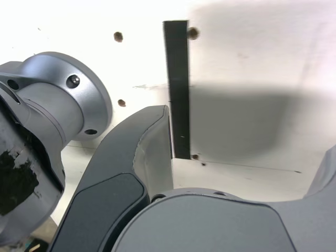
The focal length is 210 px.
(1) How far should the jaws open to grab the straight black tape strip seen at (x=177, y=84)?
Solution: 1.9 centimeters
